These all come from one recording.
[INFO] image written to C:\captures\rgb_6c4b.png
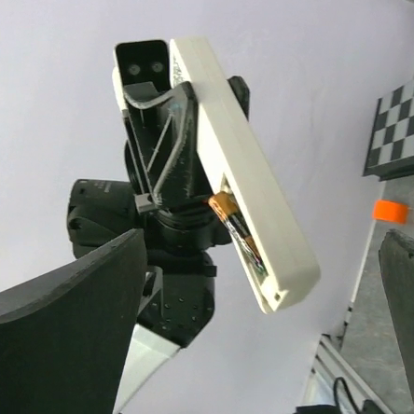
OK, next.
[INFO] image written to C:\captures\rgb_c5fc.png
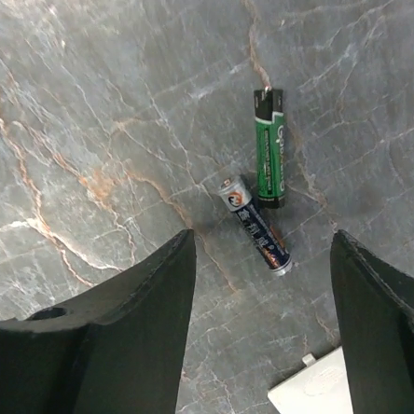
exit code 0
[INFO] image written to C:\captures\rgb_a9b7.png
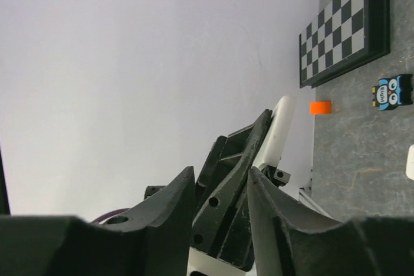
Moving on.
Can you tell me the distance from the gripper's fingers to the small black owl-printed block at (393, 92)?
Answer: Distance is 38.9 cm.
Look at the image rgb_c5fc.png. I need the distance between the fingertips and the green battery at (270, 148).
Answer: 3.3 cm away.
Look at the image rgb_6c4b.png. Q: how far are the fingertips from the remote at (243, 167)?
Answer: The fingertips are 3.9 cm from the remote at (243, 167).
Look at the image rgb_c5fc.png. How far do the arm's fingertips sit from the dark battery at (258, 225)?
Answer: Approximately 0.5 cm.
